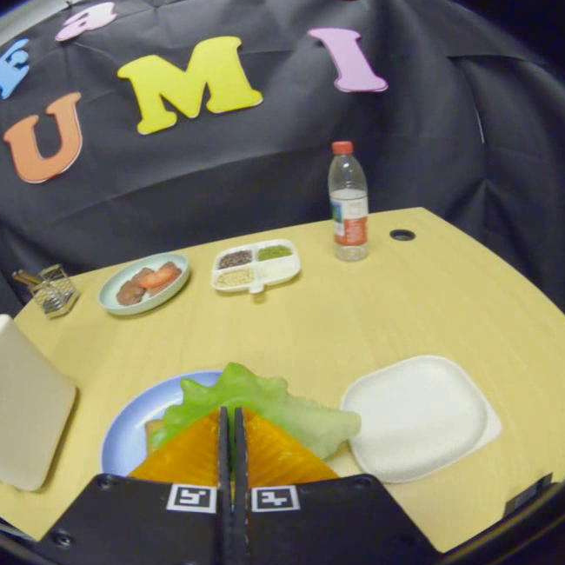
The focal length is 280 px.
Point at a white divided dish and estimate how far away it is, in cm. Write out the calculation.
Pixel: (255, 266)
Endpoints: (210, 277), (300, 259)
Span in pixels = √((300 − 210)² + (277 − 259)²) = 92 px
True span ≈ 16.6 cm
Depth = focal length × true span ÷ span in pixels = 280 × 16.6 ÷ 92 = 50.5 cm
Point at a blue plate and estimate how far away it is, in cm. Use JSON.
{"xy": [132, 427], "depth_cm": 24.3}
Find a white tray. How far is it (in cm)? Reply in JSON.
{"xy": [419, 415], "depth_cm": 20.0}
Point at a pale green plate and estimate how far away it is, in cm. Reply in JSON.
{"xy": [115, 305], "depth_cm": 51.9}
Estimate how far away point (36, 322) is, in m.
0.565
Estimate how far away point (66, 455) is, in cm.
22.9
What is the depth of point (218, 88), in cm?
55.9
